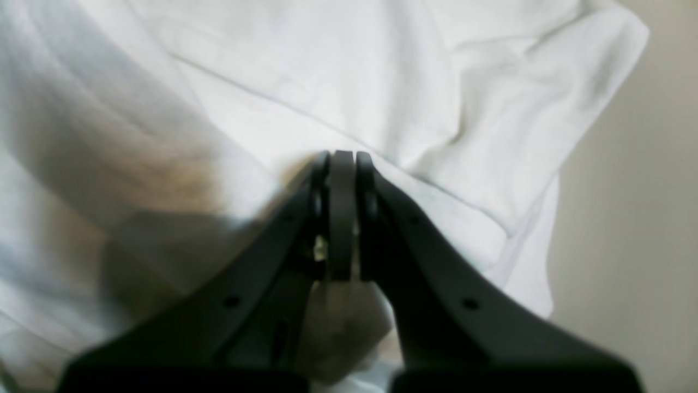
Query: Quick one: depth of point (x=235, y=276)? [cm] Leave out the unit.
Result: 6.4
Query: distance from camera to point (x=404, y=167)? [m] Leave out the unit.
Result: 0.119
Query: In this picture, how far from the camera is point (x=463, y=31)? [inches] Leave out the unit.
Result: 5.1
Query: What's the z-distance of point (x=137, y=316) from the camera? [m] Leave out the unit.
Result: 0.104
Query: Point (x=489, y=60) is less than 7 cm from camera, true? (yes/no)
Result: no
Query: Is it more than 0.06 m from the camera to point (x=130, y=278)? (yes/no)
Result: yes
